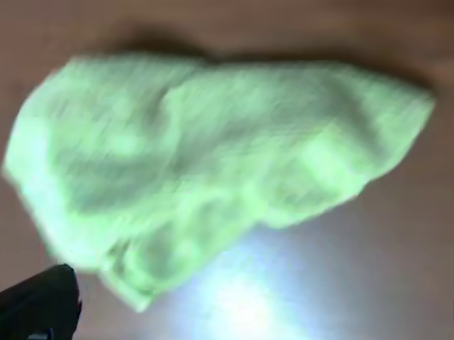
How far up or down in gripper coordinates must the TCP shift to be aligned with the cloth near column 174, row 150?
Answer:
Down: 2.8 centimetres.
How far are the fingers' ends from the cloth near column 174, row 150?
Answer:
17.1 centimetres.
